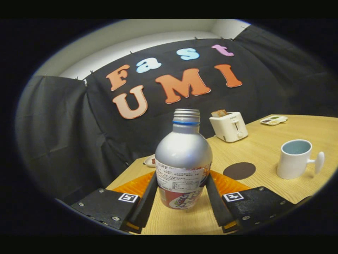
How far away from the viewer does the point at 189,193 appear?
0.345 ft

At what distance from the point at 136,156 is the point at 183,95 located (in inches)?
29.38

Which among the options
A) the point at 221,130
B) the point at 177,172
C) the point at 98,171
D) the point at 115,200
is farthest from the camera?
the point at 98,171

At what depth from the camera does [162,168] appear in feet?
0.347

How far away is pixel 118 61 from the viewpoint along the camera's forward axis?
2.871ft

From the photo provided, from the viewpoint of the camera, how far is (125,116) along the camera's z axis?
3.131 ft

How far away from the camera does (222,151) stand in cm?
46.9

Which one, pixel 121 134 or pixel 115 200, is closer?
pixel 115 200

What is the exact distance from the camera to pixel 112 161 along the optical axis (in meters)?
0.923

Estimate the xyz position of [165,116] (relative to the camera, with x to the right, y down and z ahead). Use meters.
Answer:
(-0.029, -0.089, 0.890)

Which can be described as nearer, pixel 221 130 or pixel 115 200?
pixel 115 200

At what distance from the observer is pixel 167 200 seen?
11.8 cm

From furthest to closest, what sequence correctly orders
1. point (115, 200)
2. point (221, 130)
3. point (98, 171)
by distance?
1. point (98, 171)
2. point (221, 130)
3. point (115, 200)

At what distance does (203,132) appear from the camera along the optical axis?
2.804ft

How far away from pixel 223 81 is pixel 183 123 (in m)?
0.855

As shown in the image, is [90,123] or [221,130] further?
[90,123]

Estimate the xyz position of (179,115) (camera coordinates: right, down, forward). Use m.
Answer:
(0.009, -0.013, 0.109)

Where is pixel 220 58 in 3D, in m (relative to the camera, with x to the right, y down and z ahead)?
(0.408, -0.647, 0.715)

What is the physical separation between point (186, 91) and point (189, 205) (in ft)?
2.733

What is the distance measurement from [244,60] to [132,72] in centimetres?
98.1

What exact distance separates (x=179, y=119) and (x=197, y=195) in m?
0.104

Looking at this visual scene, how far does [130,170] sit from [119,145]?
399mm

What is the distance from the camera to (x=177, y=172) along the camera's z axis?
9.8 centimetres
